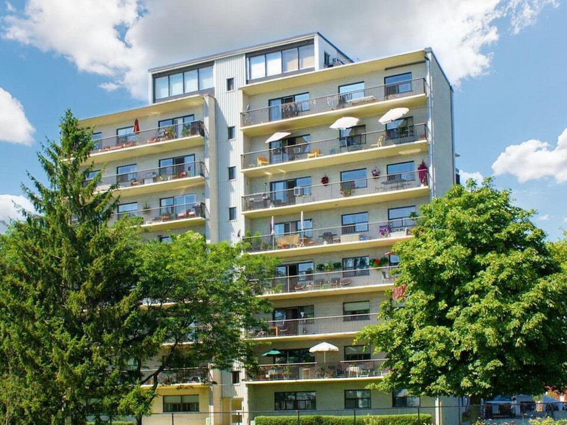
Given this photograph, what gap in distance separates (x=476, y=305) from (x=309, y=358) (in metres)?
16.2

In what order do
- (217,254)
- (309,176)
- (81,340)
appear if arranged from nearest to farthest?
1. (81,340)
2. (217,254)
3. (309,176)

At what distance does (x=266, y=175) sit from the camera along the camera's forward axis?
52.2 m

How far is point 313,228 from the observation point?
50408mm

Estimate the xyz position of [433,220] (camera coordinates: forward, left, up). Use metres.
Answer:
(38.22, -7.21, -0.38)

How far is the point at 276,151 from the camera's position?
51312 millimetres

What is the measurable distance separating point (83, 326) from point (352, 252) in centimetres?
1849

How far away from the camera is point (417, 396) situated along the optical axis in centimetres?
3922

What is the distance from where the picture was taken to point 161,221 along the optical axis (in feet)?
174

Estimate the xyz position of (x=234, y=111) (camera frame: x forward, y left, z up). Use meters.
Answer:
(53.53, 3.33, 6.79)

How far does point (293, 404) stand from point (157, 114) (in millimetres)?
22187

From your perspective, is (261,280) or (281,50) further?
(281,50)

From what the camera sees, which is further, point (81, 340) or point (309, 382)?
point (309, 382)

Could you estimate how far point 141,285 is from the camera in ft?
132

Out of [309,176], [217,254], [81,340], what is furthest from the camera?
[309,176]

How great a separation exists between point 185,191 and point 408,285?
67.8ft

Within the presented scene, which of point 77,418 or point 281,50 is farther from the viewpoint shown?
point 281,50

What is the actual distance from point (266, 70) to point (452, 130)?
13.1 meters

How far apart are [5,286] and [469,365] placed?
71.7 feet

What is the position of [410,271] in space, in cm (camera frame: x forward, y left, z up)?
(3788, -608, -283)

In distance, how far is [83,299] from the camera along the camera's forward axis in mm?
36493

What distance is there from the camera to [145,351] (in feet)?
123

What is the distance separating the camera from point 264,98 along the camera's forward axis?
5303cm
